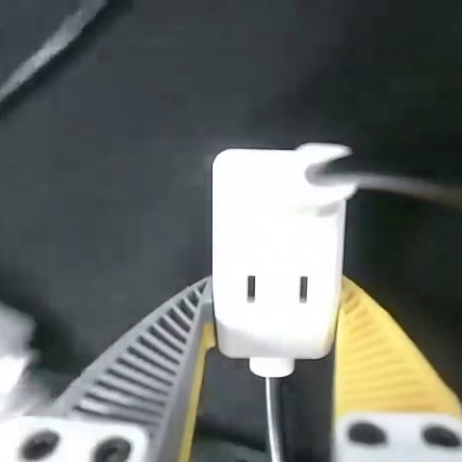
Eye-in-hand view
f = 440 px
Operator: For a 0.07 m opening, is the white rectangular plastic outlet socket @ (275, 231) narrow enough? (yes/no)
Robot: Yes
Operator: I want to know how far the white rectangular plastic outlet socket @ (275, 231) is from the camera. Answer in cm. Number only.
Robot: 10.7
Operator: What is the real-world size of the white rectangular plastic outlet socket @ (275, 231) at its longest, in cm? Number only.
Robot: 5.4
